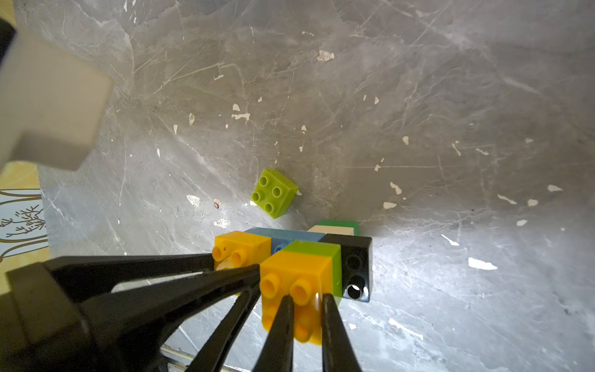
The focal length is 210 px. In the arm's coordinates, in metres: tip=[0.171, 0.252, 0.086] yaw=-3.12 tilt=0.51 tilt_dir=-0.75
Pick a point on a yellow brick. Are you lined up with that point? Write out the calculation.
Yellow brick: pixel (240, 250)
Going straight down, the gripper lands at: (306, 305)
Error right in the image ≈ -0.049 m
Error up in the image ≈ 0.011 m
Image right, in the arm's axes = (cos(yaw), sin(yaw)) = (cos(-3.12), sin(-3.12)) = (-1.000, -0.022)
Image up, in the arm's axes = (-sin(yaw), cos(yaw)) = (0.022, -1.000)
Move = error right × image right + error up × image up = -0.049 × (-1.000, -0.022) + 0.011 × (0.022, -1.000) = (0.049, -0.010) m
Goal = tip + move = (0.171, 0.252) + (0.049, -0.010) = (0.220, 0.242) m
Length of the move = √(0.049² + (-0.010)²) = 0.050 m
Lined up (within 0.02 m)? 0.050 ≥ 0.02, so no
